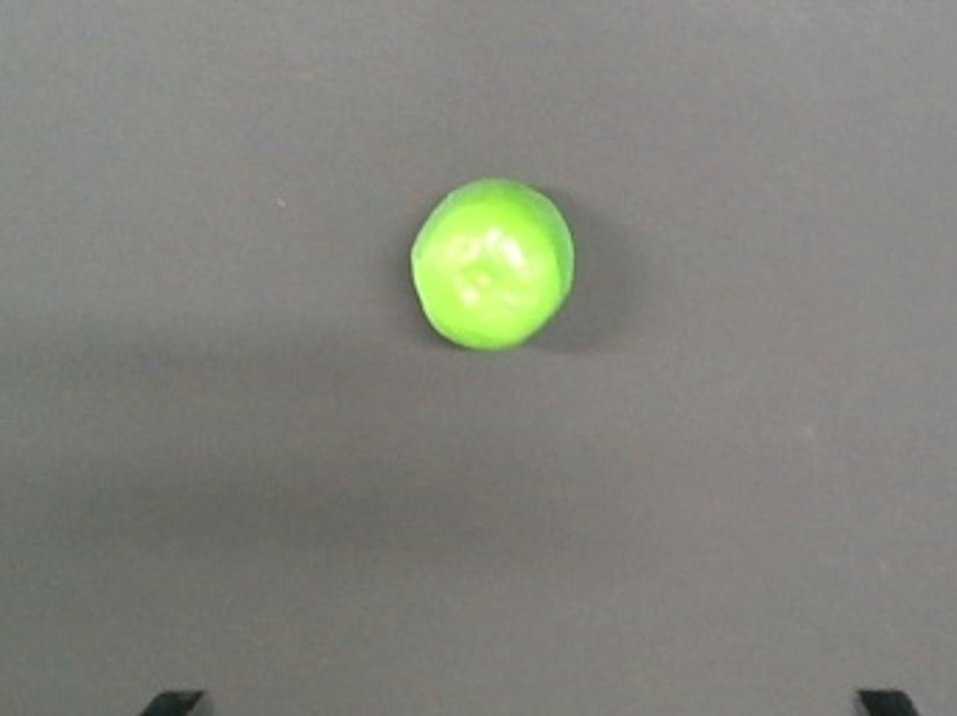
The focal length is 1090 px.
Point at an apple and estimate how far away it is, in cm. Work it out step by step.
Pixel: (496, 261)
Edge pixels: (432, 324), (552, 203)
Size in the image = √((552 − 432)² + (324 − 203)²) = 170 px
Real size ≈ 7.7 cm
Depth = focal length × real size ÷ size in the image = 1090 × 7.7 ÷ 170 = 49.4 cm
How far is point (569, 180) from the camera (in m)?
0.535
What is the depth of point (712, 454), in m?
0.568
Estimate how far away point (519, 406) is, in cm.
56.4
